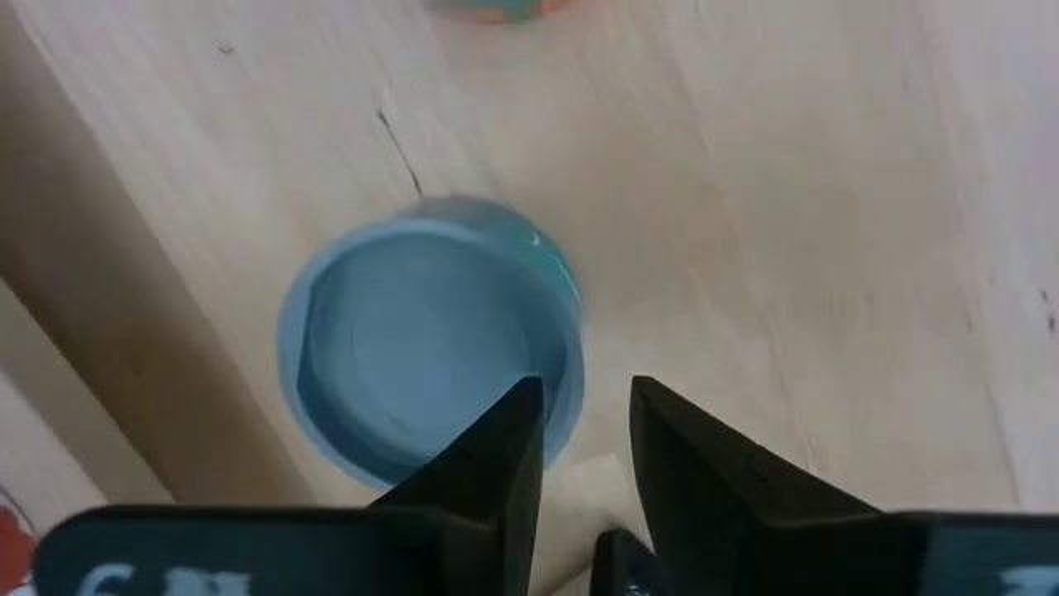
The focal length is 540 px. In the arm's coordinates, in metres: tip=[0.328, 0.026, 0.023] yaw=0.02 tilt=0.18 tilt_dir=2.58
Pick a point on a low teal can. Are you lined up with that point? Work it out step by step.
Low teal can: pixel (432, 308)
Going straight down, the gripper lands at: (588, 370)
Error right in the picture ~ -0.035 m
Error up in the picture ~ 0.015 m
Picture right, in the arm's axes = (cos(yaw), sin(yaw)) = (cos(0.02), sin(0.02)) = (1.000, 0.020)
Picture up, in the arm's axes = (-sin(yaw), cos(yaw)) = (-0.020, 1.000)
Move = error right * picture right + error up * picture up = -0.035 * (1.000, 0.020) + 0.015 * (-0.020, 1.000) = (-0.035, 0.014) m
Target = tip + move = (0.328, 0.026) + (-0.035, 0.014) = (0.293, 0.040) m
Length of the move = sqrt((-0.035)**2 + 0.014**2) = 0.038 m
Lined up (within 0.02 m)? 0.038 >= 0.02, so no
